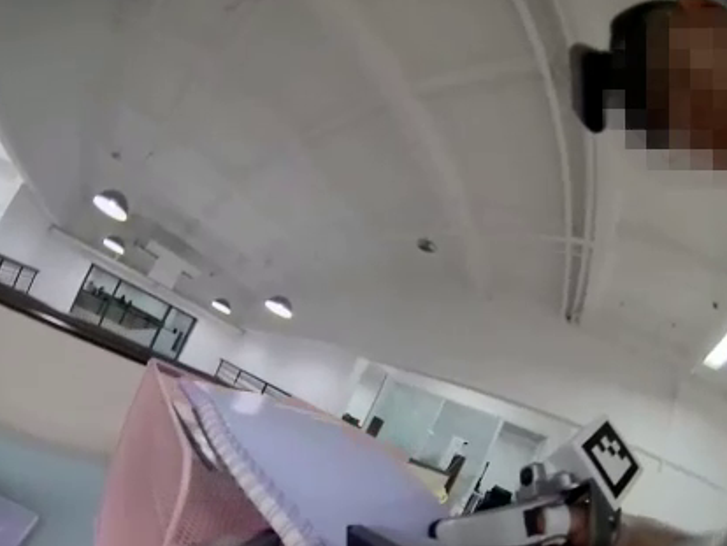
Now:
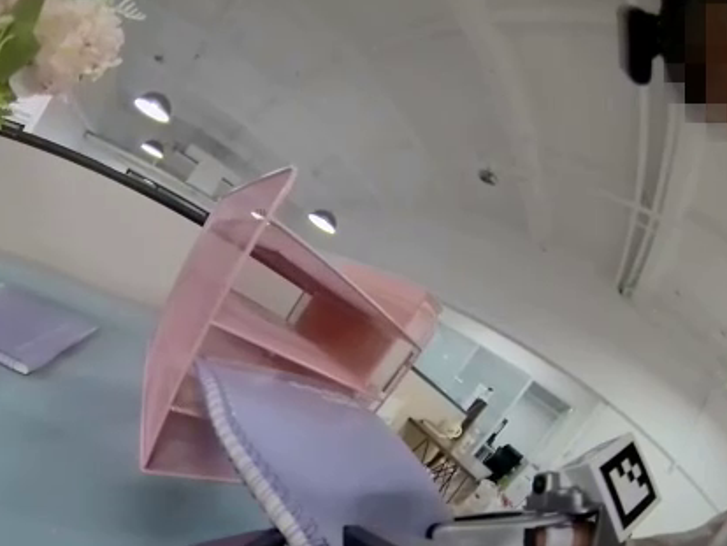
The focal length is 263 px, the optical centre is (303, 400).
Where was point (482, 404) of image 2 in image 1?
[460, 460]
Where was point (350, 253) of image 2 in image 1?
[308, 334]
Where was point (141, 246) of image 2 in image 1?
[84, 393]
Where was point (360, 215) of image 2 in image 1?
[313, 296]
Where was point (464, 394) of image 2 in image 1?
[440, 448]
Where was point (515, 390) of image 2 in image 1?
[489, 434]
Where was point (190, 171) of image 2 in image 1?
[151, 265]
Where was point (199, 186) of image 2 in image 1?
[160, 281]
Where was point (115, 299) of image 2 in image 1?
[61, 454]
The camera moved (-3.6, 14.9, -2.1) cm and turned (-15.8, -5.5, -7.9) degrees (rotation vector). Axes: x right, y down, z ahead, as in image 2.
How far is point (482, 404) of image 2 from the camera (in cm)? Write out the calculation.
In image 1: (460, 460)
Lens distortion: too large to triangulate
Estimated depth: about 289.6 cm
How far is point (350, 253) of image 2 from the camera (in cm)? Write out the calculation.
In image 1: (308, 334)
Lens distortion: too large to triangulate
Estimated depth: about 454.5 cm
